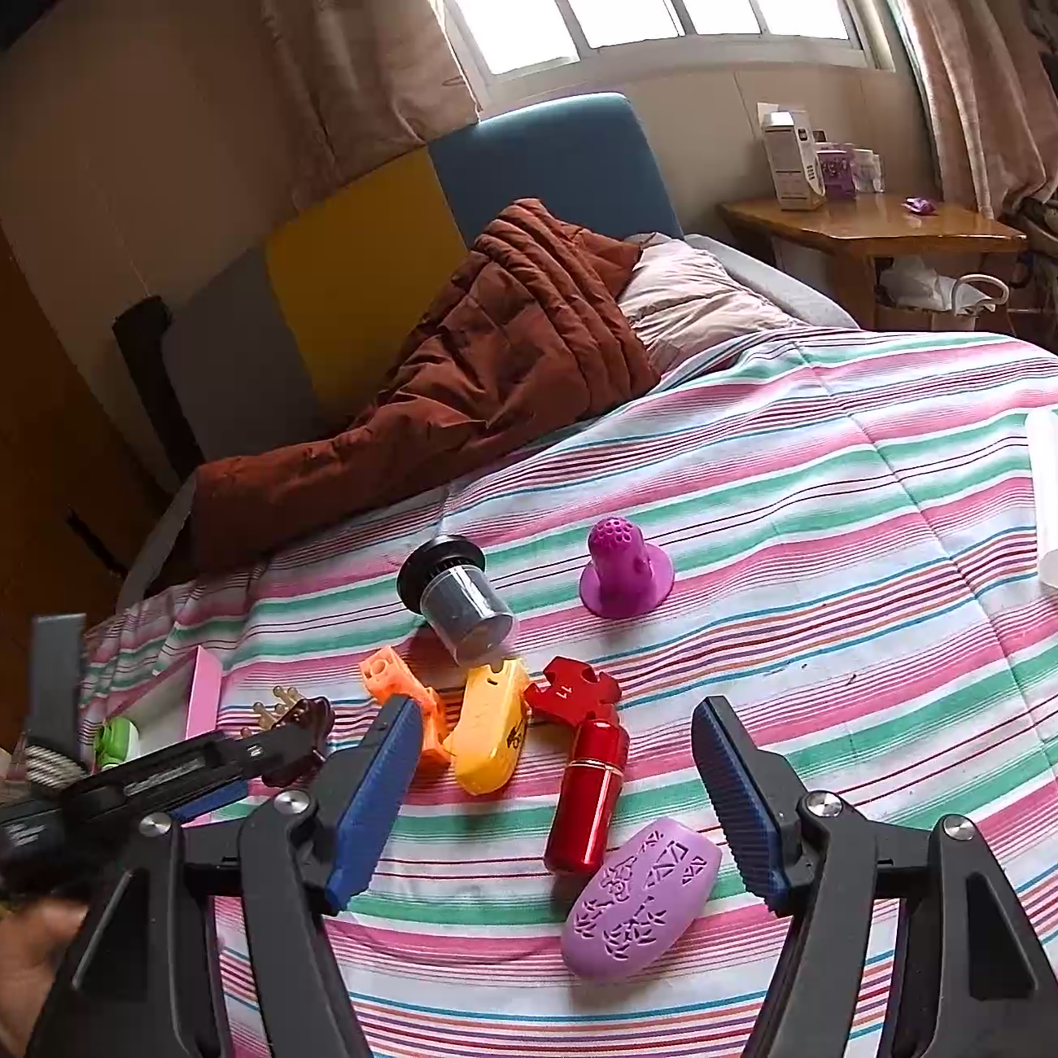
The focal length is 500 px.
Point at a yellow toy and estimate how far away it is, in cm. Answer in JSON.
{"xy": [484, 744], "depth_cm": 21.8}
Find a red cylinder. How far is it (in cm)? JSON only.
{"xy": [592, 776], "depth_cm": 19.5}
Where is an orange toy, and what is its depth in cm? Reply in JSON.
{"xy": [385, 674], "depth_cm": 22.3}
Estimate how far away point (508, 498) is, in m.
0.361
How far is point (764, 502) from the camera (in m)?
0.293
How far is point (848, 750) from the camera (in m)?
0.181
